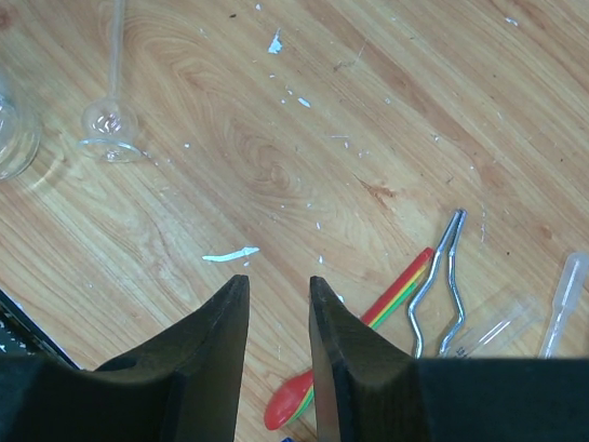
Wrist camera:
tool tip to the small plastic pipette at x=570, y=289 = 21.1 centimeters.
